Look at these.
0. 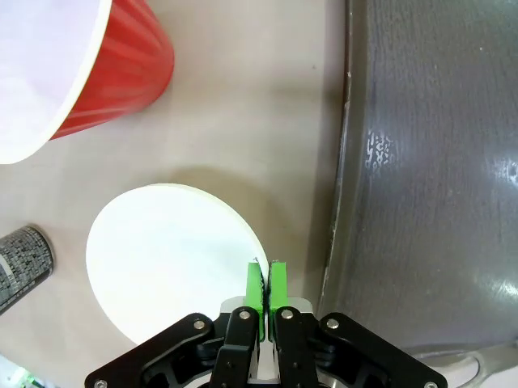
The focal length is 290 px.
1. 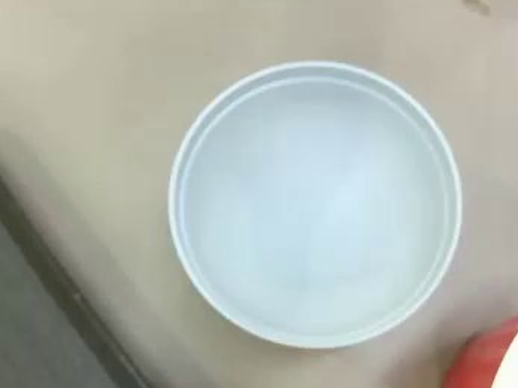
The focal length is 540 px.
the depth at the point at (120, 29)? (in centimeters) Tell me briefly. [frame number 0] 7.7 centimetres from the camera.
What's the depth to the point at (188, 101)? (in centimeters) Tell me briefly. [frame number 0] Somewhere near 17.0 centimetres.
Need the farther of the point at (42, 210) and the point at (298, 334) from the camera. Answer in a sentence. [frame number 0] The point at (42, 210) is more distant.
